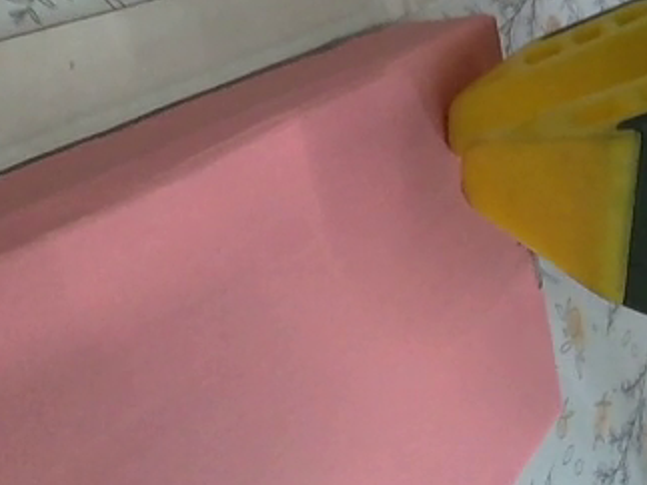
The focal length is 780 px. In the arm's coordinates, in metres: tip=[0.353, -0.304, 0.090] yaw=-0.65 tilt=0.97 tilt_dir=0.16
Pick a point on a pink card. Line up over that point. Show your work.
Pink card: at (215, 361)
Going straight down, the gripper lands at: (77, 390)
Gap right in the image ≈ 0.030 m
Gap up in the image ≈ 0.002 m
Image right, in the arm's axes = (cos(yaw), sin(yaw)) = (cos(-0.65), sin(-0.65)) = (0.796, -0.605)
Image up, in the arm's axes = (-sin(yaw), cos(yaw)) = (0.605, 0.796)
Move = gap right × image right + gap up × image up = 0.030 × (0.796, -0.605) + 0.002 × (0.605, 0.796) = (0.025, -0.017) m
New position = tip + move = (0.353, -0.304) + (0.025, -0.017) = (0.378, -0.321) m
Length of the move = √(0.025² + (-0.017)²) = 0.030 m
Lined up already (within 0.02 m)? 0.030 ≥ 0.02, so no
